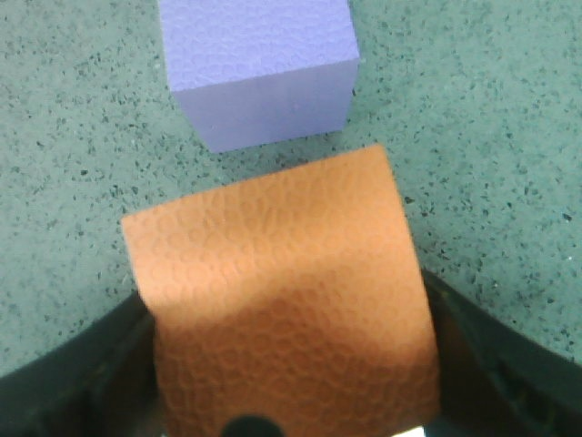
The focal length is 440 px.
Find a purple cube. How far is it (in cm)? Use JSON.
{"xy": [264, 70], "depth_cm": 13.8}
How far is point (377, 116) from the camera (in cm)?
19.5
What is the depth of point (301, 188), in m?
0.095
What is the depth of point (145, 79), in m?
0.205
